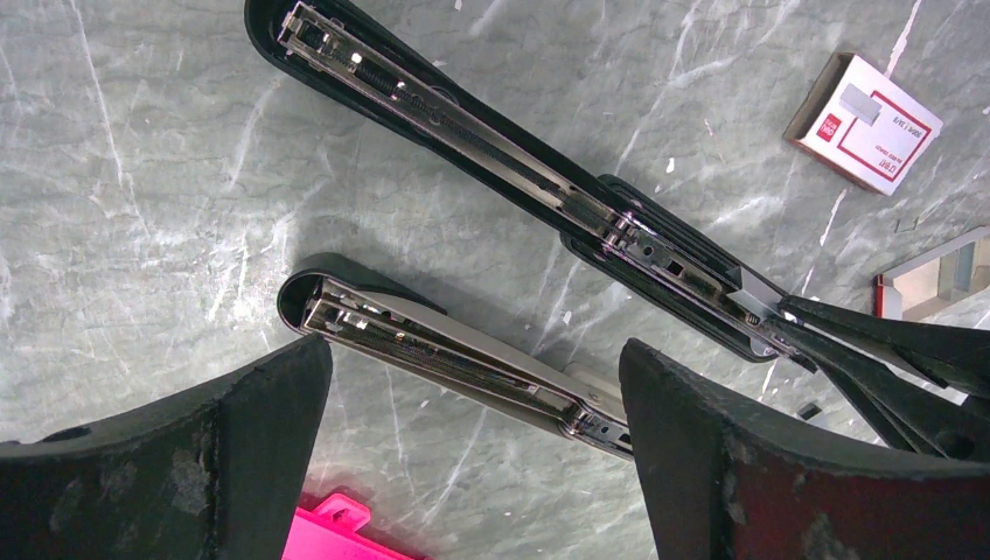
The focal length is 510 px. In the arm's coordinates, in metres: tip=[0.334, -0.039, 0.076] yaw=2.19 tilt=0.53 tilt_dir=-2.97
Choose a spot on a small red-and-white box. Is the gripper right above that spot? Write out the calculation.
Small red-and-white box: at (860, 127)
Spot straight below the gripper: (439, 257)
Error right in the picture ≈ 0.189 m
Error up in the picture ≈ 0.051 m
Picture right, in the arm's axes = (cos(yaw), sin(yaw)) = (cos(2.19), sin(2.19)) = (-0.580, 0.814)
Picture up, in the arm's axes = (-sin(yaw), cos(yaw)) = (-0.814, -0.580)
Move = error right · picture right + error up · picture up = 0.189 · (-0.580, 0.814) + 0.051 · (-0.814, -0.580) = (-0.151, 0.124) m
Goal = tip + move = (0.334, -0.039) + (-0.151, 0.124) = (0.183, 0.085) m
Distance to move = √((-0.151)² + 0.124²) = 0.195 m
Lined up (within 0.02 m)? 0.195 ≥ 0.02, so no
